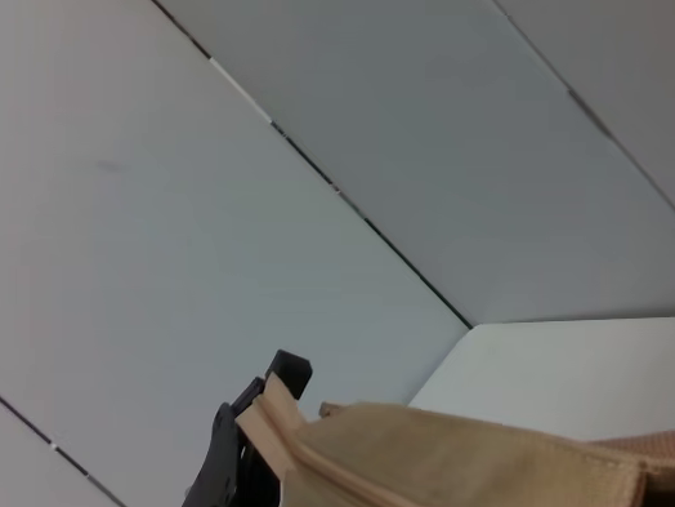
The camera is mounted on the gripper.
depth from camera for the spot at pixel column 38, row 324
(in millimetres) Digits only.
803
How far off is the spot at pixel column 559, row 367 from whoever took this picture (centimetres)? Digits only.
70.0
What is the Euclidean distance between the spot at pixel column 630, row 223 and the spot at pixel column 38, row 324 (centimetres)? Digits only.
57.5
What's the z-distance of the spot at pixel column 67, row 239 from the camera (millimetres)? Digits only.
821
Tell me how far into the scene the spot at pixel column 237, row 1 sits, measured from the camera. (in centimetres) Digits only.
76.8
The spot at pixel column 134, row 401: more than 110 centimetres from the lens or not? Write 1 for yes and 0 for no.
0
